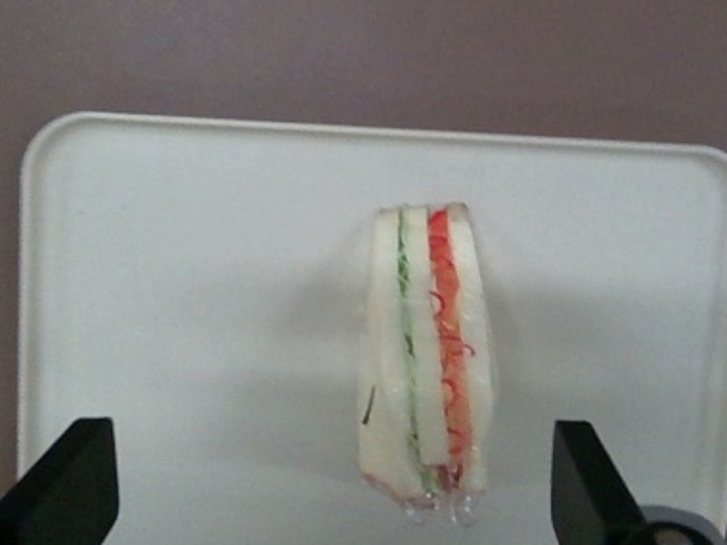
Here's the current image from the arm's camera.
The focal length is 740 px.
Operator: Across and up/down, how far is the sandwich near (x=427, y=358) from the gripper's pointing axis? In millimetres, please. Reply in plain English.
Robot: The sideways and vertical offset from the gripper's axis to the sandwich near (x=427, y=358) is 27 millimetres to the right and 49 millimetres down.
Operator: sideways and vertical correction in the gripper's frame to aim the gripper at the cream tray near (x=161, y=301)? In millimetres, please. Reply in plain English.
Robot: To line the gripper up with the cream tray near (x=161, y=301) in its own frame, it should move 108 millimetres to the left and 40 millimetres down.
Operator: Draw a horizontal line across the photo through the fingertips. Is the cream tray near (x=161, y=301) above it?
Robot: Yes.
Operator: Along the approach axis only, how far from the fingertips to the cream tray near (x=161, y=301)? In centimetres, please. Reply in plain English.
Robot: For the fingertips to be even with the cream tray near (x=161, y=301), the arm must advance 21.9 centimetres.
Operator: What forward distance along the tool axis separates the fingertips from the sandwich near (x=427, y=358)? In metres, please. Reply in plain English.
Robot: Measured along the approach axis, the fingertips are short of the sandwich near (x=427, y=358) by 0.162 metres.
